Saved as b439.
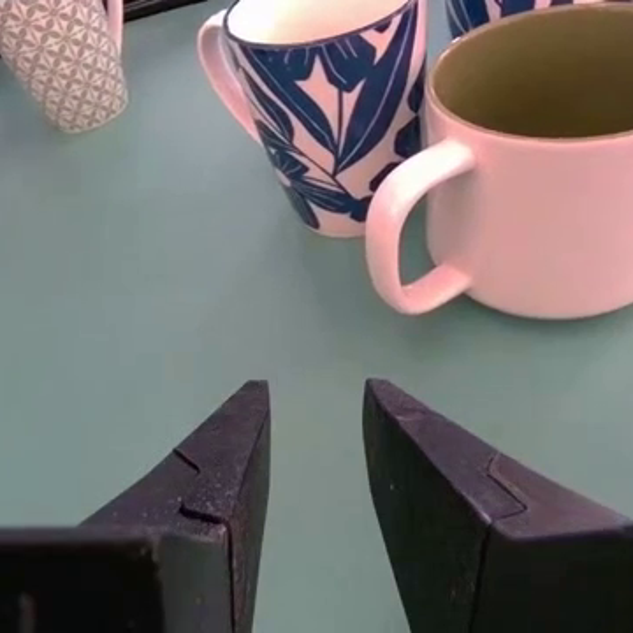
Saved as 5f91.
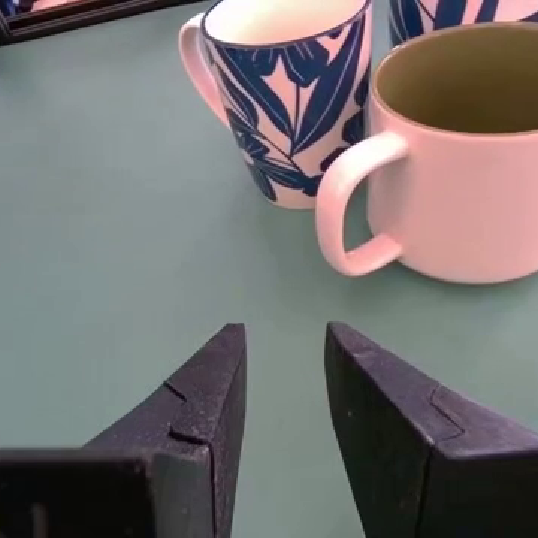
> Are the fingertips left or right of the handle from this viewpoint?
left
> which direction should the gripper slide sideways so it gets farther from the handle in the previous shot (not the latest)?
left
